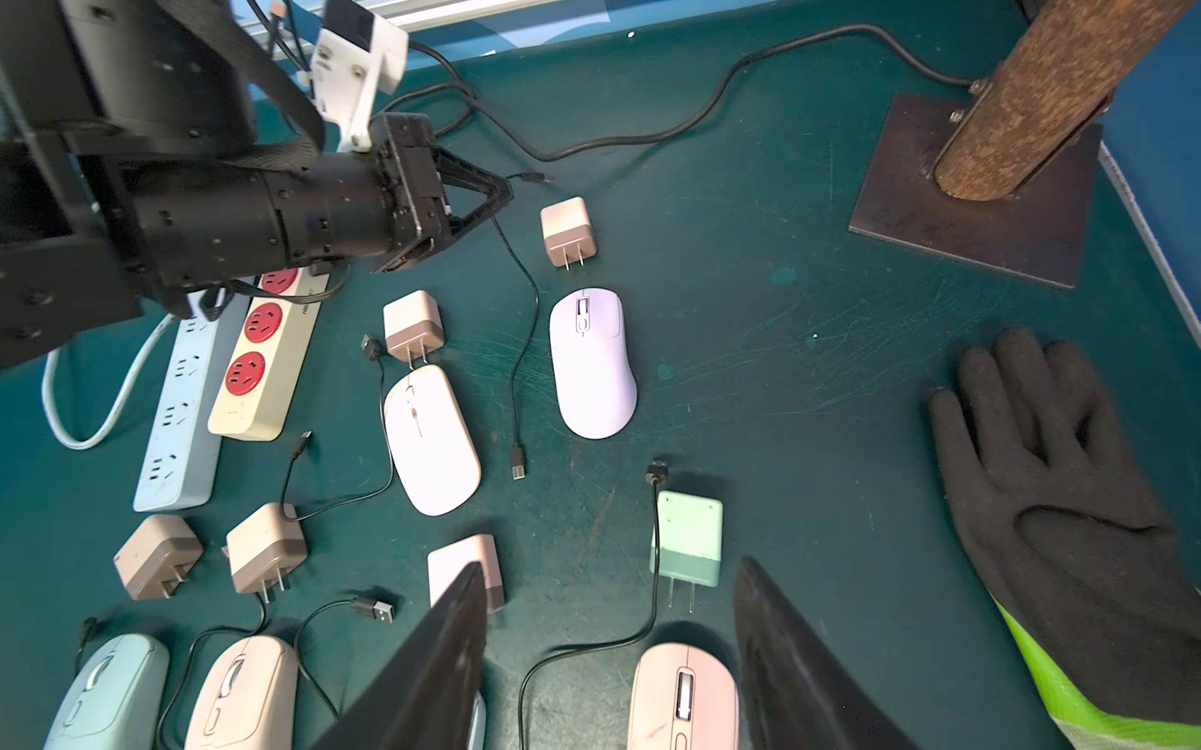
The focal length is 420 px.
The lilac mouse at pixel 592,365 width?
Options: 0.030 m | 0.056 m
0.056 m
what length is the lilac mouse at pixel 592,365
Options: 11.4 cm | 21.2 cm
11.4 cm
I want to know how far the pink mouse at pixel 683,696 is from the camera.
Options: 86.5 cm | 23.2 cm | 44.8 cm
23.2 cm
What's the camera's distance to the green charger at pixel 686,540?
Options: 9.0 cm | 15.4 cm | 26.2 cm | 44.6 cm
26.2 cm
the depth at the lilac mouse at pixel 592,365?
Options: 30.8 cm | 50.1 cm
30.8 cm
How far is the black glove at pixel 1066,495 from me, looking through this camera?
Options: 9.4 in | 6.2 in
9.4 in
